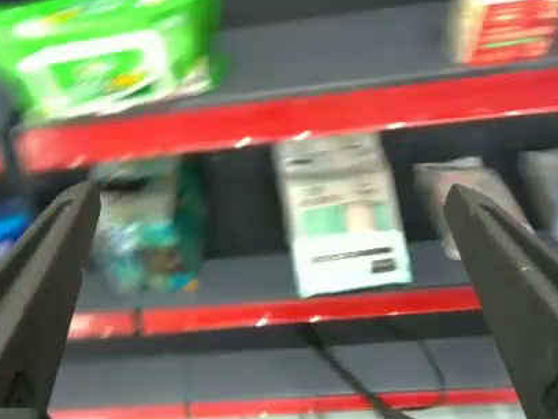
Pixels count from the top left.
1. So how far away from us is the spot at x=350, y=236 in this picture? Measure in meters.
That's 0.743 m.
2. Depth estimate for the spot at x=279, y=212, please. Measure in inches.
It's roughly 33.9 in from the lens.
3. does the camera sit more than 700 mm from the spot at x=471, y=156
Yes.
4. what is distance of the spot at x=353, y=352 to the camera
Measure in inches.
Depth: 41.9 in.
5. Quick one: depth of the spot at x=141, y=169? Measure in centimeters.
The camera is 68.6 cm from the spot at x=141, y=169.
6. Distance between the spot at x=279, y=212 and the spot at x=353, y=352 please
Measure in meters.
Straight line: 0.423 m.
